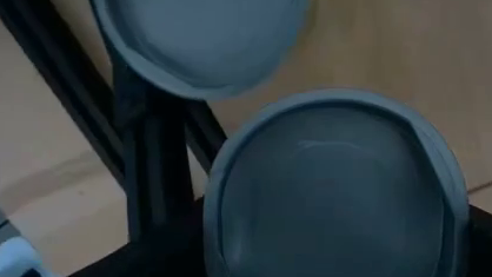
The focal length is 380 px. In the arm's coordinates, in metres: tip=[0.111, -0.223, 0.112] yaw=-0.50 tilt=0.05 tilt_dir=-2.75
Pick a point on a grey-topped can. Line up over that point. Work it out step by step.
Grey-topped can: at (332, 229)
Going straight down, the gripper lands at: (334, 215)
Error right in the image ≈ -0.001 m
Error up in the image ≈ 0.004 m
Image right, in the arm's axes = (cos(yaw), sin(yaw)) = (cos(-0.50), sin(-0.50)) = (0.878, -0.479)
Image up, in the arm's axes = (-sin(yaw), cos(yaw)) = (0.479, 0.878)
Move = error right * image right + error up * image up = -0.001 * (0.878, -0.479) + 0.004 * (0.479, 0.878) = (0.001, 0.004) m
New position = tip + move = (0.111, -0.223) + (0.001, 0.004) = (0.112, -0.219) m
Length of the move = sqrt(0.001^2 + 0.004^2) = 0.004 m
Lined up before moving (within 0.02 m)? 0.004 < 0.02, so yes
